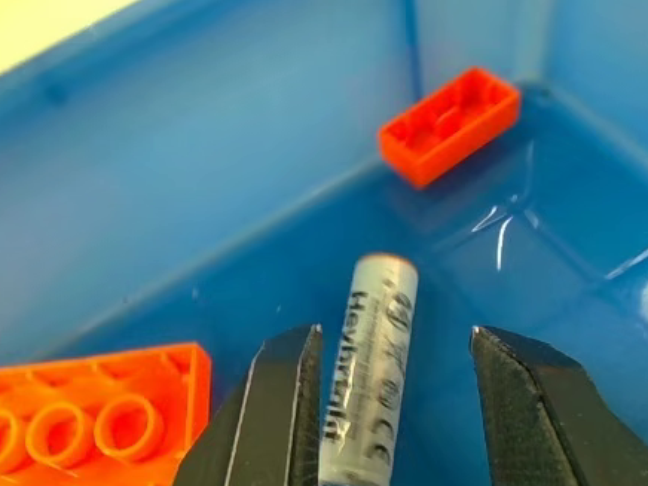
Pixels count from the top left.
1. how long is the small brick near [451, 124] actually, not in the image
about 1.4 inches
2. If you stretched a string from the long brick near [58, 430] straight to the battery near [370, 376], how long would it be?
about 2.7 inches
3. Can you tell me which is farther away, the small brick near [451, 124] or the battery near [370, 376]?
the small brick
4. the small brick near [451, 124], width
about 0.7 inches
